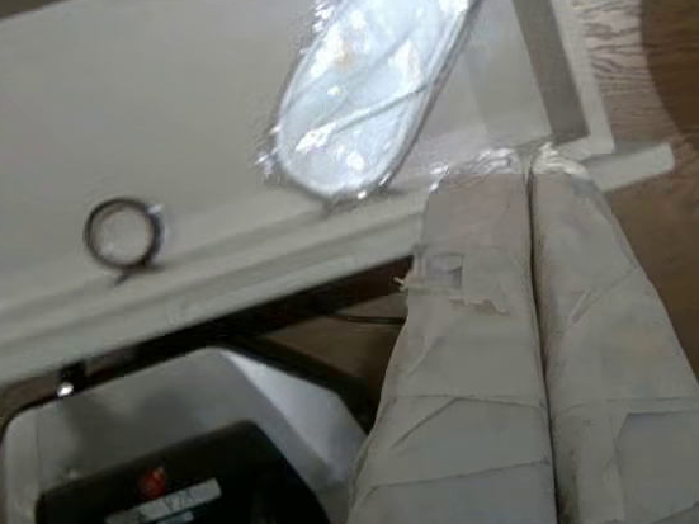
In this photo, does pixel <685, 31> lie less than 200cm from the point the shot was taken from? Yes
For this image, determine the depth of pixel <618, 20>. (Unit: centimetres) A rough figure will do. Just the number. 108
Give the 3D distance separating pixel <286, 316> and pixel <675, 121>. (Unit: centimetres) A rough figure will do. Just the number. 61
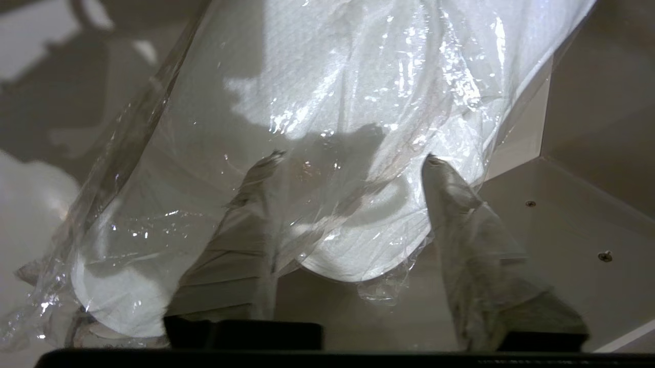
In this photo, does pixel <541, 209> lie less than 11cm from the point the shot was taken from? No
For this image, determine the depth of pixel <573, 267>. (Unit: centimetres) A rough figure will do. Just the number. 22
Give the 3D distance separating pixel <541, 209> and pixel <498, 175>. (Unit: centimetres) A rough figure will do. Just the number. 5
